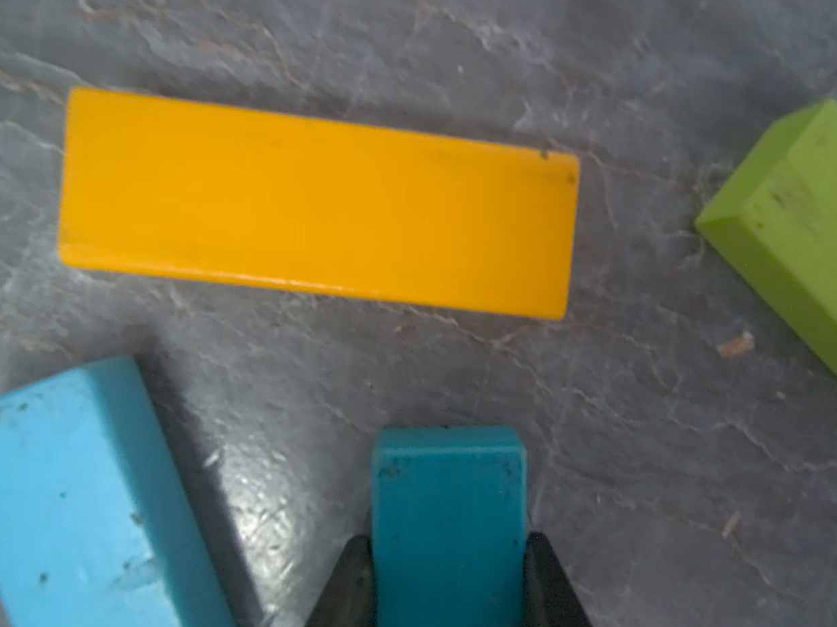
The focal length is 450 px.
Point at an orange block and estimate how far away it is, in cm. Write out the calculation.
Position in the image: (211, 193)
Opposite edges: (63, 176), (572, 230)
Span in pixels = √((572 - 63)² + (230 - 176)²) = 512 px
True span ≈ 8.9 cm
Depth = focal length · true span / span in pixels = 450 · 8.9 / 512 = 7.8 cm
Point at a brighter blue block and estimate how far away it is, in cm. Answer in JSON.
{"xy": [58, 460], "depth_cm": 8.0}
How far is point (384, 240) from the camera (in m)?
0.08
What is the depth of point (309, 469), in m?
0.10
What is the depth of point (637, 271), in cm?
10.2
